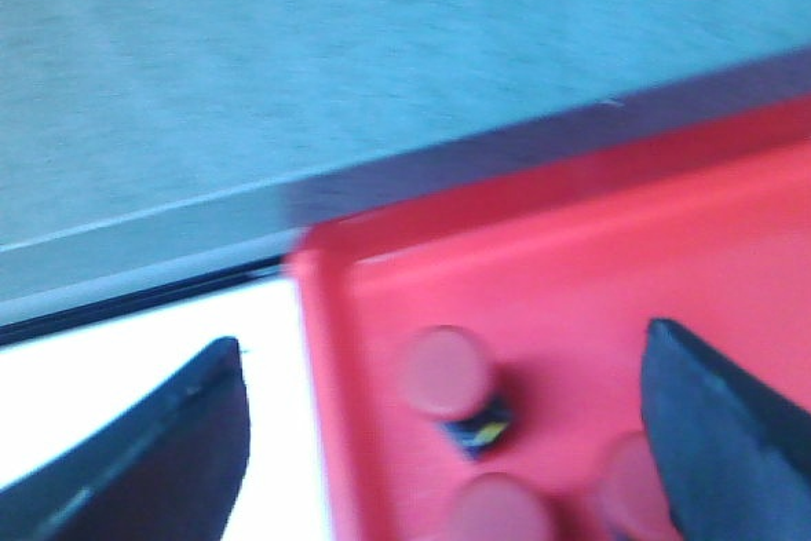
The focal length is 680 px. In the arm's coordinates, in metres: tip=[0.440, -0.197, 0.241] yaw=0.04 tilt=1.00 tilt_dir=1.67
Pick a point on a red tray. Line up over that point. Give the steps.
Red tray: at (735, 227)
Where the gripper would land: (496, 537)
Offset right in the picture: about 0.130 m
Offset up in the picture: about 0.154 m
Picture right, in the arm's axes = (cos(yaw), sin(yaw)) = (cos(0.04), sin(0.04)) = (0.999, 0.040)
Picture up, in the arm's axes = (-sin(yaw), cos(yaw)) = (-0.040, 0.999)
Move = offset right * picture right + offset up * picture up = 0.130 * (0.999, 0.040) + 0.154 * (-0.040, 0.999) = (0.124, 0.159) m
New position = tip + move = (0.440, -0.197) + (0.124, 0.159) = (0.564, -0.038) m
Length of the move = sqrt(0.124^2 + 0.159^2) = 0.202 m
Lined up to begin with (within 0.02 m)? 0.202 >= 0.02, so no
